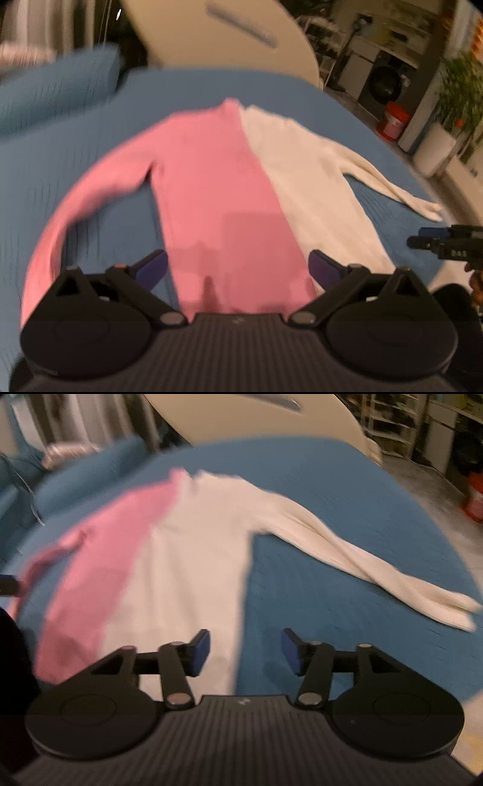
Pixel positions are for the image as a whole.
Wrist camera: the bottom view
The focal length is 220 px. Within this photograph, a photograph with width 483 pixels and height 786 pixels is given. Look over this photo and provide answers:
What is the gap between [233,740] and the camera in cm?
4.4

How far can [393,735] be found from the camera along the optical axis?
3.8cm

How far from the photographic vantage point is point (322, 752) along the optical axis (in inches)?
1.52

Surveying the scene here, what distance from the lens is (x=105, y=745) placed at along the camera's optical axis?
3.6 cm

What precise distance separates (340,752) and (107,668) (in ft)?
0.281

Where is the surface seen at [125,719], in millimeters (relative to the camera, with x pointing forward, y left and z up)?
(46, 32, -34)

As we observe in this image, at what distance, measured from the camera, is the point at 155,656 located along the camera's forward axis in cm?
8.7

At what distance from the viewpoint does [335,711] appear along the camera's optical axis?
0.051 m

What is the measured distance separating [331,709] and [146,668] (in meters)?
0.072

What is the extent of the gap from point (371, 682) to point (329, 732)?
2.6 centimetres

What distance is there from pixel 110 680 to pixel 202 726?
37 millimetres

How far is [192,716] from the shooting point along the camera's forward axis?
2.04 inches

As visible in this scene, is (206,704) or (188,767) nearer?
(188,767)

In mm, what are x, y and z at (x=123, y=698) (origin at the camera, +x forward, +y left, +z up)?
(54, 37, -32)

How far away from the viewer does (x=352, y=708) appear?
2.02 inches

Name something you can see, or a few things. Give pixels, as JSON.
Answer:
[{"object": "white sleeve", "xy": [392, 577]}]

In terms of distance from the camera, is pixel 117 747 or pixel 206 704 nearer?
pixel 117 747
